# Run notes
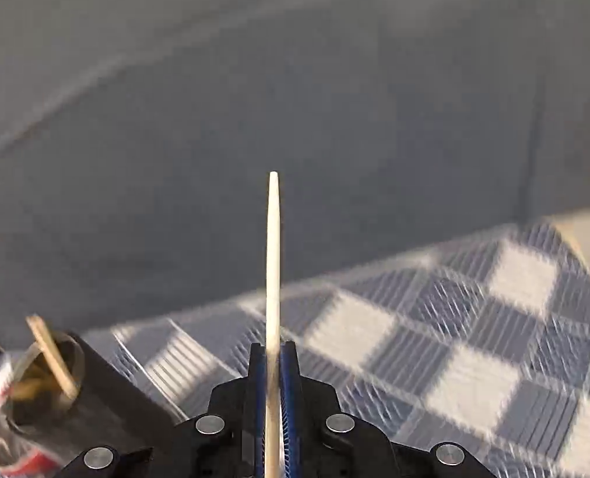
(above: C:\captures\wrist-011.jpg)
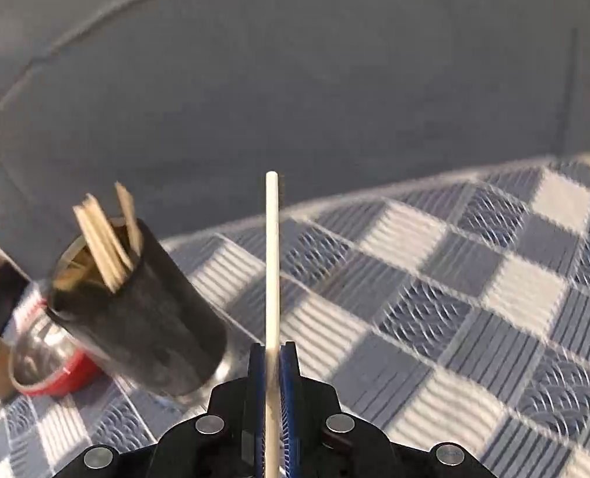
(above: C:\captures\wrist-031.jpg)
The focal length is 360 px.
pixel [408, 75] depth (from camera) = 12.7 inches
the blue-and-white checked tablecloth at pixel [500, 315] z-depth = 11.1 inches
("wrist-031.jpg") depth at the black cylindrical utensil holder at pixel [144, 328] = 9.4 inches
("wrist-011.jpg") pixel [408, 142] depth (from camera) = 12.6 inches
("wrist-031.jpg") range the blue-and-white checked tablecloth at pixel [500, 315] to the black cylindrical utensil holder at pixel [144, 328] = 11.8 inches
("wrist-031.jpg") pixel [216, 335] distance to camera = 12.5 inches
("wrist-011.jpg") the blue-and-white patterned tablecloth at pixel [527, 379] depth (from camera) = 10.5 inches
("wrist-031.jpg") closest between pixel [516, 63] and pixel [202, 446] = pixel [202, 446]
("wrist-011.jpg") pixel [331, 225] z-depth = 14.9 inches
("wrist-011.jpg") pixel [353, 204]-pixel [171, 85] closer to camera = pixel [171, 85]
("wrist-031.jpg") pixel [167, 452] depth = 2.5 inches
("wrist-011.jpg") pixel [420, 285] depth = 15.1 inches
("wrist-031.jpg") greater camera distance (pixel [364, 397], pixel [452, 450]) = pixel [364, 397]
